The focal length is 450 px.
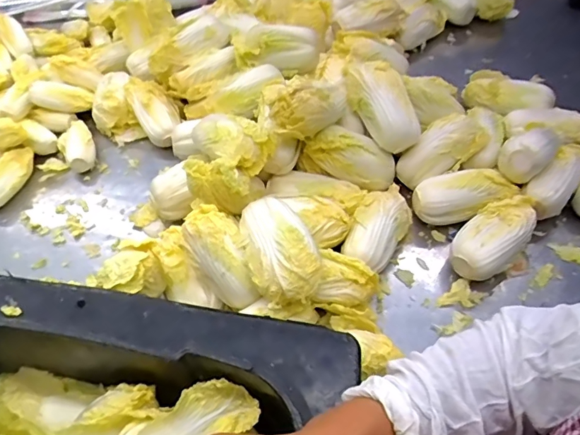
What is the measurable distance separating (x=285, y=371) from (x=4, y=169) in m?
0.607

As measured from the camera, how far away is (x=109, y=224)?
71.6 cm

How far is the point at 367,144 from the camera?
659 mm

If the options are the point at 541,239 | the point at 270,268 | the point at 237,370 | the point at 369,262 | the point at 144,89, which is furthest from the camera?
the point at 144,89

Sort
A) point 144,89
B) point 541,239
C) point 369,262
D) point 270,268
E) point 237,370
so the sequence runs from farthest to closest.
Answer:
1. point 144,89
2. point 541,239
3. point 369,262
4. point 270,268
5. point 237,370

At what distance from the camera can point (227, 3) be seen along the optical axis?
87.3 cm

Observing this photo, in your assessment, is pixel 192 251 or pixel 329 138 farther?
pixel 329 138

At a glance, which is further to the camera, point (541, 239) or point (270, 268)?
point (541, 239)

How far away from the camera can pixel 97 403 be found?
0.451m

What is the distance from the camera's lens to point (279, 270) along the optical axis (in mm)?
508

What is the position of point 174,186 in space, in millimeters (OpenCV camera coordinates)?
(-173, -46, 677)

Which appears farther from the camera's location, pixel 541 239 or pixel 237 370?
pixel 541 239

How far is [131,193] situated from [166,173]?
4.62 inches

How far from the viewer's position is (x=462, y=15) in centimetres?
84.1

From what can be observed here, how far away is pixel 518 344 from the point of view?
0.331 m

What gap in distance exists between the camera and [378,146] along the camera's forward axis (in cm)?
67.0

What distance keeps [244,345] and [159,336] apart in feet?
0.265

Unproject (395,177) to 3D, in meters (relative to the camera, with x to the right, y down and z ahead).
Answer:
(0.162, -0.061, 0.693)

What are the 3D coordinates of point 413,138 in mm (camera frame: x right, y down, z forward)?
(179, -115, 654)

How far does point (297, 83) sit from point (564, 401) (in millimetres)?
461

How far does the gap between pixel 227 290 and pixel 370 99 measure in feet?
1.114

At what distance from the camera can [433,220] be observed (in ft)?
2.133

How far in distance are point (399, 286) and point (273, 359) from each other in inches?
10.77
